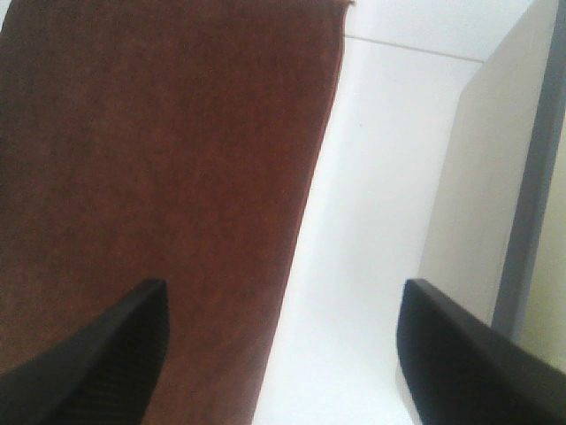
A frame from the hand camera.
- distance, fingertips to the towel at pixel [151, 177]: 0.308 meters
